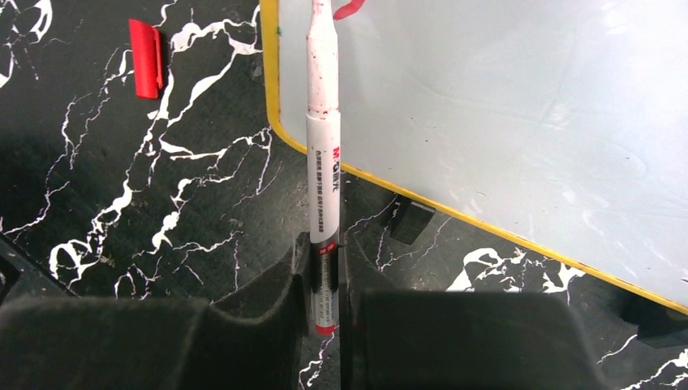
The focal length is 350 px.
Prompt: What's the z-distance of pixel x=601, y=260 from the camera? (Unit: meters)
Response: 0.169m.

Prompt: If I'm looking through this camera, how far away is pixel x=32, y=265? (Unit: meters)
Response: I'd estimate 0.240m.

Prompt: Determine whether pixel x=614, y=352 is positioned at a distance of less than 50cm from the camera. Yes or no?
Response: Yes.

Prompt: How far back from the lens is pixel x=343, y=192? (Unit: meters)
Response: 0.209m or so.

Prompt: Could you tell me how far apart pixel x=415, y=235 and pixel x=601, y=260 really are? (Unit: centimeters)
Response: 9.0cm or so.

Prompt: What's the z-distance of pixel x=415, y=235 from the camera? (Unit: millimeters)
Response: The depth is 180mm.

